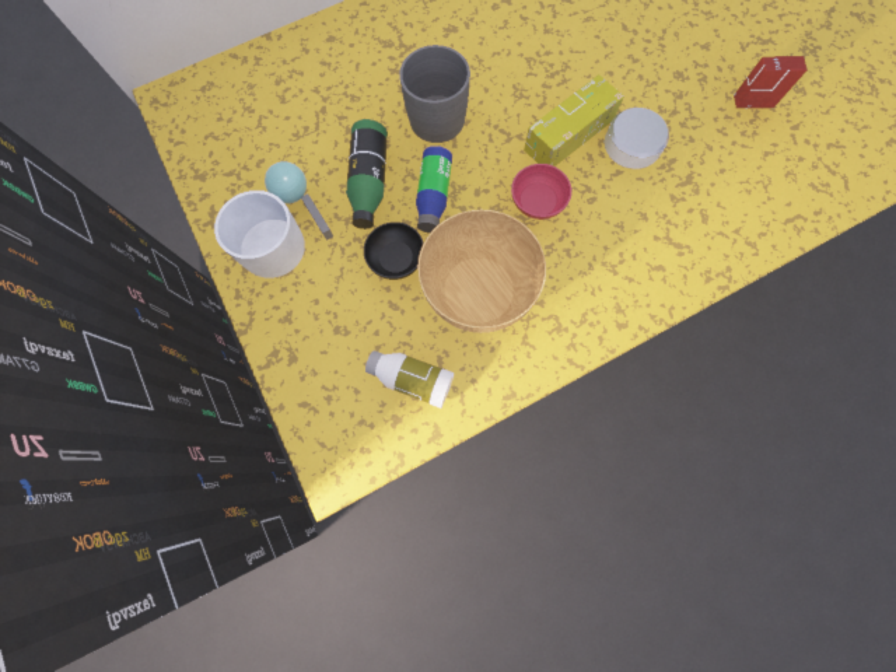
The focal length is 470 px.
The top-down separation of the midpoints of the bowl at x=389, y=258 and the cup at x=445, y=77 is 23.8 cm.
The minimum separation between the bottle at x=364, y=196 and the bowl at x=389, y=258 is 0.7 cm.
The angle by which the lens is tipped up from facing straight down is 15 deg.
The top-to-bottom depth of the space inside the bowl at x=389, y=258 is 2.4 cm.
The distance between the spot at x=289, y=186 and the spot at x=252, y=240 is 9.4 cm.
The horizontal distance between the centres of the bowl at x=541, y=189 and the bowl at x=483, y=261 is 16.2 cm.
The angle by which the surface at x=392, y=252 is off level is 0 deg.
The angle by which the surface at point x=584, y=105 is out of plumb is 90 deg.
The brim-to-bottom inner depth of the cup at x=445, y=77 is 8.4 cm.
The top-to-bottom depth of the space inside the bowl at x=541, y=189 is 2.6 cm.
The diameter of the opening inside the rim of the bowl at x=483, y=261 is 15.2 cm.
